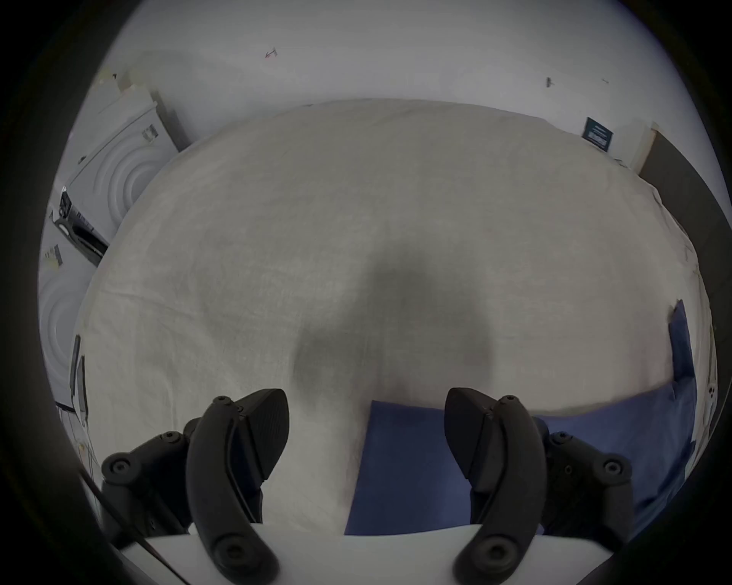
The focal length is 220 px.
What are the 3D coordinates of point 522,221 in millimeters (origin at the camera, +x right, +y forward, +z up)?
(168, 185, 78)

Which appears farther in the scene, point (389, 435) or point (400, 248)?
point (400, 248)

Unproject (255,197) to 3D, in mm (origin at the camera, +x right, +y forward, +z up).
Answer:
(-148, 246, 129)

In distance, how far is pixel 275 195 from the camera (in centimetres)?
24.0

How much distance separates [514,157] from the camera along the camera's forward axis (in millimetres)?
255

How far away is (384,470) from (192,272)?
10.63 inches

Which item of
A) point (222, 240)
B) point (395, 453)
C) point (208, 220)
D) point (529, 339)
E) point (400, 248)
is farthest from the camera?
point (208, 220)

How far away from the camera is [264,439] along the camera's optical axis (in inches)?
2.92

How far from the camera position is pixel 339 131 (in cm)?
32.8

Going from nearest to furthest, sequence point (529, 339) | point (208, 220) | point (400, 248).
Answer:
point (529, 339), point (400, 248), point (208, 220)

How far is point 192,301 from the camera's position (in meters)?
0.18

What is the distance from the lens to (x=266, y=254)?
194 millimetres

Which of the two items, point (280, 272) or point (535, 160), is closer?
point (280, 272)

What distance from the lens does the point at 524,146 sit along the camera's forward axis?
0.932 ft

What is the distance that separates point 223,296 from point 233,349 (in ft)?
0.19

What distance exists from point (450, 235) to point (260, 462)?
0.682 feet

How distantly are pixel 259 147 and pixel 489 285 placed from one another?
483 millimetres

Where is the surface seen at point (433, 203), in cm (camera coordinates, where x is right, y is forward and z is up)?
(6.8, 20.3, 9.3)

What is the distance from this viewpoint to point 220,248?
0.684 feet

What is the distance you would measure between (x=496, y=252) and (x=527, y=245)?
0.138 ft

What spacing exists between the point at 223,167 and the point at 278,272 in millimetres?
354

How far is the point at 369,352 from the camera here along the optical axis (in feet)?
0.47
